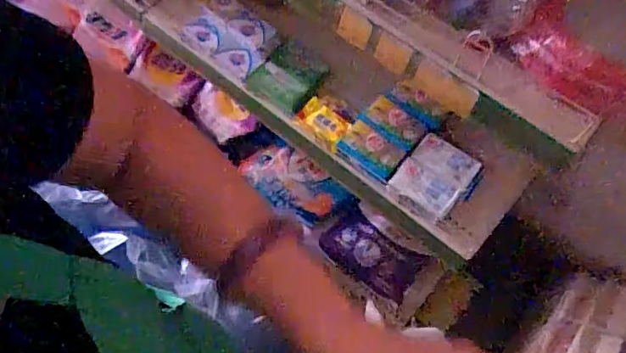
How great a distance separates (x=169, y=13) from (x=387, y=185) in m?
0.703

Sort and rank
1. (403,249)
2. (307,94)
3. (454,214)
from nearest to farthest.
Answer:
(454,214)
(307,94)
(403,249)

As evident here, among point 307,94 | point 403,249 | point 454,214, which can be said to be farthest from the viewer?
point 403,249

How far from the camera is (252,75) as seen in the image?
42.33 inches

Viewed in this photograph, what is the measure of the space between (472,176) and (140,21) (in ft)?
2.833

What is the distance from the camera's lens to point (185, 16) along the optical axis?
1.169 m

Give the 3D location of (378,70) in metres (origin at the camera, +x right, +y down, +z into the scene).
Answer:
(0.122, -0.197, 0.919)

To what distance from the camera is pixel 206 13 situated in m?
1.142

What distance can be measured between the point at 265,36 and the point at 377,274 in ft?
2.018

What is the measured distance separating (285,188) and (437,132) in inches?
17.99

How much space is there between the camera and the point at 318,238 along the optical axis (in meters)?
1.251

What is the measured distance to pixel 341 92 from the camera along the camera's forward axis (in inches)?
39.16

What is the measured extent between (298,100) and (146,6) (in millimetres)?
472

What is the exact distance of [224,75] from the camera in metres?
1.131

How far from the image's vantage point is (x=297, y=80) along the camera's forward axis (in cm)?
102.1

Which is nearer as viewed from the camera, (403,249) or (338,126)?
(338,126)

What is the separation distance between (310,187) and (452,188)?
43.2 centimetres

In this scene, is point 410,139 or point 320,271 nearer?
point 410,139

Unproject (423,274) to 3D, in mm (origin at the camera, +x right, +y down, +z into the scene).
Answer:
(262, 232, 1170)

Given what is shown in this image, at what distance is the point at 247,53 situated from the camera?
1.078 meters

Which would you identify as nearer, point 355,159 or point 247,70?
point 355,159

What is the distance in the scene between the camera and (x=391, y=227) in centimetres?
117.9

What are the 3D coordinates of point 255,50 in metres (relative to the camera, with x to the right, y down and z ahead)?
(-0.123, -0.270, 1.058)
